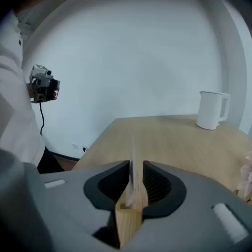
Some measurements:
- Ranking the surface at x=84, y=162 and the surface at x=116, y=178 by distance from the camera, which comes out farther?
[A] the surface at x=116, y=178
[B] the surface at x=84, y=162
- [B] the surface at x=84, y=162
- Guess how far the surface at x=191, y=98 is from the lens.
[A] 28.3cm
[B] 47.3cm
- [B] 47.3cm
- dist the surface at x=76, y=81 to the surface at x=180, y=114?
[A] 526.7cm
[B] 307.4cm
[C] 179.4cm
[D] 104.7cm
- [D] 104.7cm
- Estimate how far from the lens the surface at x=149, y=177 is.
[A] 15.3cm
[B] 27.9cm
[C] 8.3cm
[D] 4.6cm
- [C] 8.3cm
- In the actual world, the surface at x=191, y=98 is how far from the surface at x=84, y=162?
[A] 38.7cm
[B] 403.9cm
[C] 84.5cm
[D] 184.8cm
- [C] 84.5cm
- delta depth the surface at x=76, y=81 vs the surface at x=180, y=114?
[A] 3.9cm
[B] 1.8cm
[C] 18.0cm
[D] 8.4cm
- [D] 8.4cm
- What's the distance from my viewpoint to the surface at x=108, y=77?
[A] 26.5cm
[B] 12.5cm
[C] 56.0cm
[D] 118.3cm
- [C] 56.0cm
